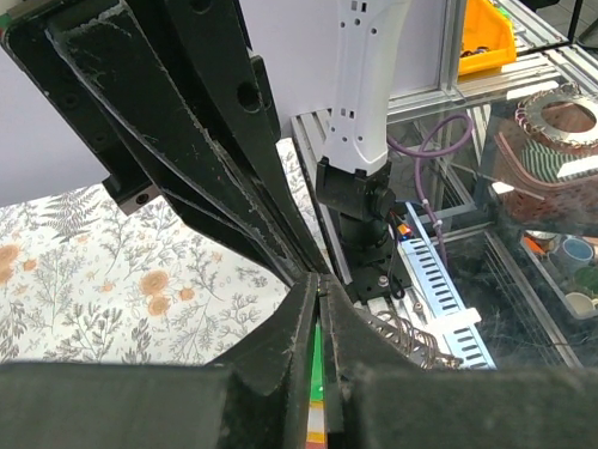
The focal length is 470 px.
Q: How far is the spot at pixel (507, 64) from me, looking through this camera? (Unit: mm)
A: Approx. 862 millimetres.
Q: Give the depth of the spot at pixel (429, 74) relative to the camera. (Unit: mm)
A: Approx. 843 millimetres.
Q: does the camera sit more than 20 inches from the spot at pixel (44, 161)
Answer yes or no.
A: Yes.
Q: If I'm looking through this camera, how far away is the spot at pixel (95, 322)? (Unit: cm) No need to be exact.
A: Approx. 62 centimetres.
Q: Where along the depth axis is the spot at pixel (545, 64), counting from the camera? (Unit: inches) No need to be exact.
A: Approx. 34 inches.
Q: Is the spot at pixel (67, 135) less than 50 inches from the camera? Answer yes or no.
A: Yes.
